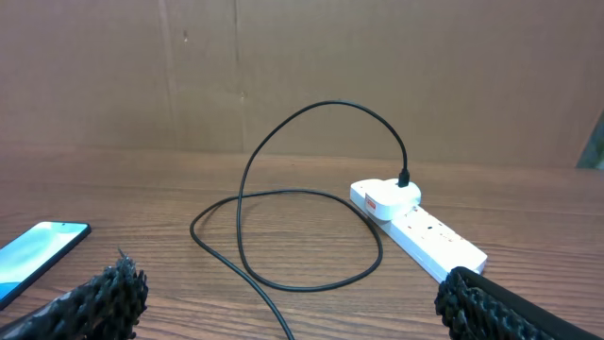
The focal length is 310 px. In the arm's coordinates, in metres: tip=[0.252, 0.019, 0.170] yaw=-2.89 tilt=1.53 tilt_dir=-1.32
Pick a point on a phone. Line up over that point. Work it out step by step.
Phone: pixel (42, 245)
Going straight down, the gripper lands: below the picture
Gap right in the picture ≈ -0.310 m
Gap up in the picture ≈ 0.214 m
Picture right, in the arm's axes = (cos(yaw), sin(yaw)) = (cos(-2.89), sin(-2.89)) = (-0.969, -0.249)
Picture up, in the arm's axes = (-sin(yaw), cos(yaw)) = (0.249, -0.969)
Move = gap right * picture right + gap up * picture up = -0.310 * (-0.969, -0.249) + 0.214 * (0.249, -0.969) = (0.354, -0.130) m
New position = tip + move = (0.252, 0.019) + (0.354, -0.130) = (0.606, -0.111) m
Distance to move = sqrt(0.354^2 + (-0.130)^2) = 0.377 m
Lined up before moving (within 0.02 m)? 0.377 >= 0.02, so no
